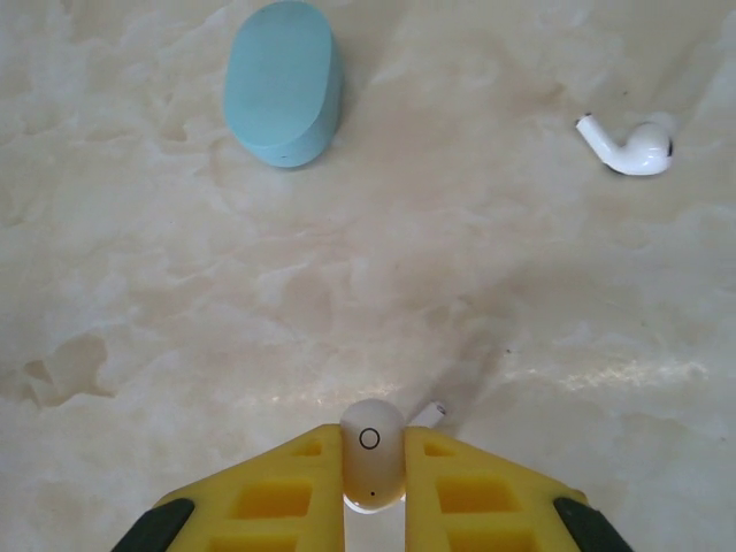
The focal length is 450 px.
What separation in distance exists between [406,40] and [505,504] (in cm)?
17.3

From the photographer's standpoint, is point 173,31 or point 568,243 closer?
point 568,243

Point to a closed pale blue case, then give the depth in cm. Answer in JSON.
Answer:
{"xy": [283, 79], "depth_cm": 16.0}

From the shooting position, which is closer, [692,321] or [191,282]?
[692,321]

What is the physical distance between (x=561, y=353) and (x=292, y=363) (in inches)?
3.72

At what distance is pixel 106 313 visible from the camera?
0.187m

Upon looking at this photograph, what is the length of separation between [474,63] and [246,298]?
0.127 meters

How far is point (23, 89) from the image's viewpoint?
0.218 m

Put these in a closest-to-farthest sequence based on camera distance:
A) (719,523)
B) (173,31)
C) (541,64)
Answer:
(719,523) < (541,64) < (173,31)

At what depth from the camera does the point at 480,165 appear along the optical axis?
167 mm

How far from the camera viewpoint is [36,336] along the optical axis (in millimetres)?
192

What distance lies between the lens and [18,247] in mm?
202

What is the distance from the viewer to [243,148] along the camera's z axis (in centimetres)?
18.8

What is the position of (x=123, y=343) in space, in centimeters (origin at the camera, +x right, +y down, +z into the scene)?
(-10.0, 2.5, 18.3)

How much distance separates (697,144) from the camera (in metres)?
0.153

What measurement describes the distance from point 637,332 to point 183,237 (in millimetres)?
173

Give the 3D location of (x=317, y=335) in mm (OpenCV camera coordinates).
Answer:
(-19, 20, 168)

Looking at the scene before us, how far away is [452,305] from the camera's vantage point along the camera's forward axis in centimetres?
16.0
